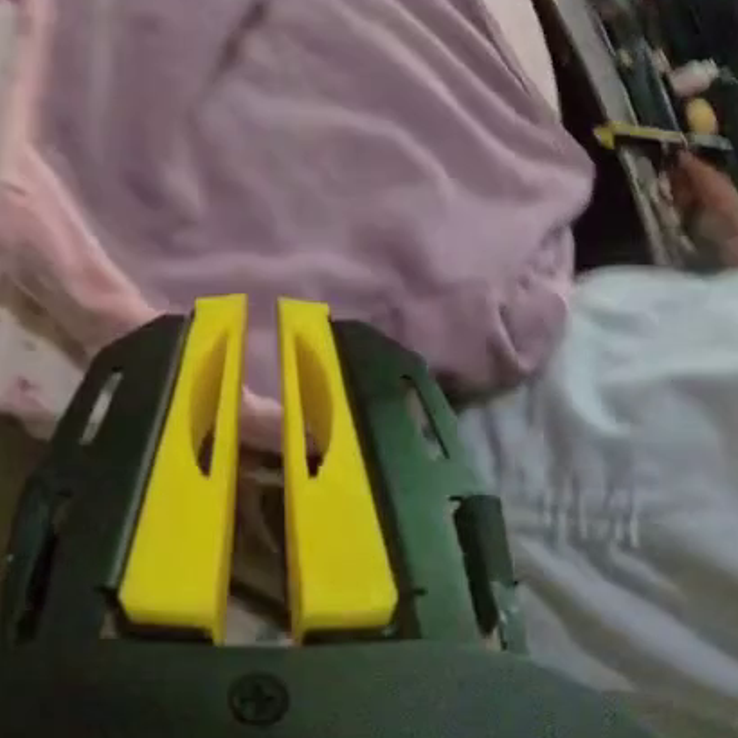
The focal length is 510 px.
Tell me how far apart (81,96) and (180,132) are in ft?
0.202

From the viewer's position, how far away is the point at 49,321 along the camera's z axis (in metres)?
0.207

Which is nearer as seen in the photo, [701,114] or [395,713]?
[395,713]

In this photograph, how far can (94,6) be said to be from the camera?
0.219 metres

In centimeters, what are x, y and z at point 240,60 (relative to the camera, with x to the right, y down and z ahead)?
(-7.9, -20.4, 28.8)

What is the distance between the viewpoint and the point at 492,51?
535mm

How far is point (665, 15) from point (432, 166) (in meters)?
1.253

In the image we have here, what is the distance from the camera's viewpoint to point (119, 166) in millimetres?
234

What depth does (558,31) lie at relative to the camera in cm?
82.3

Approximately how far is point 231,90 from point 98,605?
31.1 cm

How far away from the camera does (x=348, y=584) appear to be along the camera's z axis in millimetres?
70

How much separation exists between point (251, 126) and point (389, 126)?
0.458 ft

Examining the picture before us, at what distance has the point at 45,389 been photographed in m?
0.205

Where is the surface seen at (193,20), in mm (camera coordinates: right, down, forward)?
(-106, -225, 264)

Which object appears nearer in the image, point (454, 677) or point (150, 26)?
point (454, 677)

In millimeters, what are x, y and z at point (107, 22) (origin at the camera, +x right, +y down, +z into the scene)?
(-147, -204, 225)

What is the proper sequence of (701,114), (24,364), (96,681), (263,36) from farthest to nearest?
(701,114)
(263,36)
(24,364)
(96,681)

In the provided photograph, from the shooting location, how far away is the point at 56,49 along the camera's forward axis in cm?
20.7

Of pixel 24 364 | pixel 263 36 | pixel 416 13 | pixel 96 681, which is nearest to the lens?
pixel 96 681

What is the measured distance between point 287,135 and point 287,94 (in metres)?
0.034

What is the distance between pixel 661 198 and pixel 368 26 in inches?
34.70

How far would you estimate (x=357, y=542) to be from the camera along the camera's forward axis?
0.074 meters

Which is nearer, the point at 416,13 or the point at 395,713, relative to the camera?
the point at 395,713
